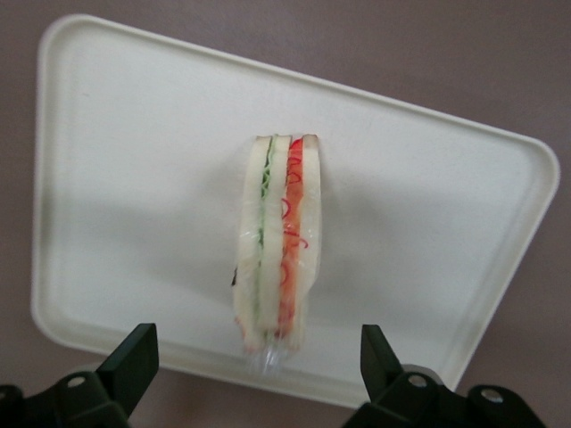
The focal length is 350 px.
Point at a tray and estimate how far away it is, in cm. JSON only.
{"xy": [135, 178], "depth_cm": 26.5}
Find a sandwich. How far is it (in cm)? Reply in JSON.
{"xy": [277, 242], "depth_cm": 20.4}
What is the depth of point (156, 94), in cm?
24.6
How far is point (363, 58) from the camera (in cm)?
23.7
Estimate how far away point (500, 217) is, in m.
0.268
